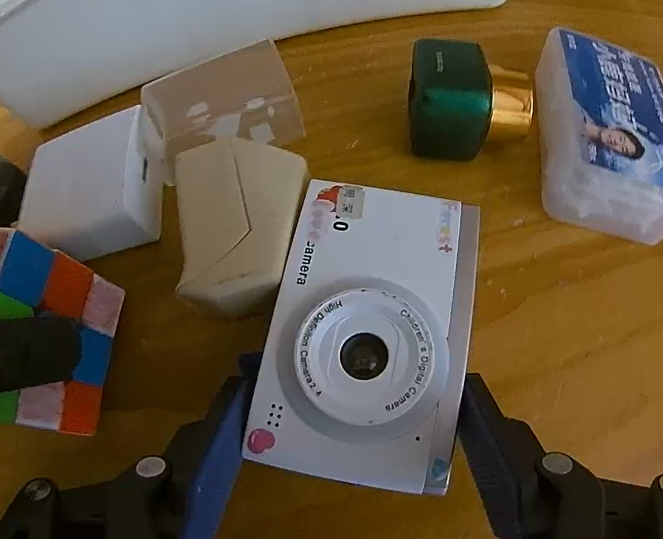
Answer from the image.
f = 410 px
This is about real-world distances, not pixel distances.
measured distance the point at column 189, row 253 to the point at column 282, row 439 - 6.2 cm
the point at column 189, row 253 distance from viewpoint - 12.3 cm
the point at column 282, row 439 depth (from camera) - 10.3 cm
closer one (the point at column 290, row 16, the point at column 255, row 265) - The point at column 255, row 265
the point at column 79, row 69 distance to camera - 16.1 cm
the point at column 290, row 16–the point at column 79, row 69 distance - 10.9 cm
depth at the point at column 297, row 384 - 10.8 cm
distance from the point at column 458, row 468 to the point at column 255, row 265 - 8.8 cm
